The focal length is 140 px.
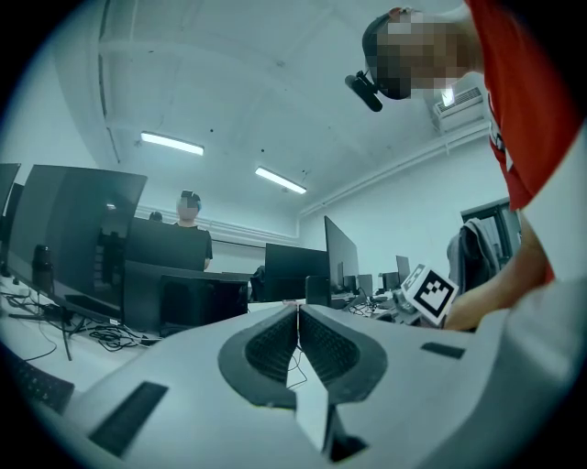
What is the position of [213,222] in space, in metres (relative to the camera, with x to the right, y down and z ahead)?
(-1.918, -0.291, 3.018)

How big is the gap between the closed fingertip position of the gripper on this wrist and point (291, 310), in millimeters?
18

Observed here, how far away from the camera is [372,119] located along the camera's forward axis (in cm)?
181.3

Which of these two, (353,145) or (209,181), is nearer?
(353,145)

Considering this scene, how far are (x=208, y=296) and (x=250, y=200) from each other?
3804 mm

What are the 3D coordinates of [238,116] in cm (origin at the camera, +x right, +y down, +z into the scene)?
(-100.6, -212.8, 194.8)

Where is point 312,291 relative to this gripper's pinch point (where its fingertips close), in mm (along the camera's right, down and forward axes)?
(96, 273, 634)

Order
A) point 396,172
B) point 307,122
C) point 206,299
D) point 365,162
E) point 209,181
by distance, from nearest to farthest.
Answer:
point 206,299 < point 307,122 < point 396,172 < point 365,162 < point 209,181

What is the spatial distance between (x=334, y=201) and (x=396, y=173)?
5.414ft

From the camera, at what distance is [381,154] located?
95.39 inches

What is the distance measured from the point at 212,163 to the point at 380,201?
3921 mm

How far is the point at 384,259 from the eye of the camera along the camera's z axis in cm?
232.7

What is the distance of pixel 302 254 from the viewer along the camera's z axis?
102.1 centimetres

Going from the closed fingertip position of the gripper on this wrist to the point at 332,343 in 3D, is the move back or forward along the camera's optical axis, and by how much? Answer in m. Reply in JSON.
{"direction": "back", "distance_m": 0.046}

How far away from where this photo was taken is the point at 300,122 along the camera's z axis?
2080 millimetres

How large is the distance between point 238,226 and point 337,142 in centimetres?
299.0

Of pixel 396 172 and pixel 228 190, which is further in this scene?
pixel 228 190

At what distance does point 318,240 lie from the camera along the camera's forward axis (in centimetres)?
375.1

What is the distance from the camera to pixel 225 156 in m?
2.72

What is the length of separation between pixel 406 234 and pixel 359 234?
0.97 meters

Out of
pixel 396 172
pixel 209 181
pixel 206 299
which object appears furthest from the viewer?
pixel 209 181

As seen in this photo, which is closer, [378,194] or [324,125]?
[324,125]

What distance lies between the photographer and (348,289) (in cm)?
59.6

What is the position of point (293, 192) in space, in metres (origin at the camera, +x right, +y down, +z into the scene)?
(-0.022, -1.185, 3.837)

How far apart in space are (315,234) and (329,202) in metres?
0.97

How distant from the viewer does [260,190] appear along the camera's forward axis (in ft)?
12.40

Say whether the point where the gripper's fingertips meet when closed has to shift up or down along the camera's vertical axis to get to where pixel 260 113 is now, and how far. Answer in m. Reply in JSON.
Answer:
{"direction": "up", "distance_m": 2.174}
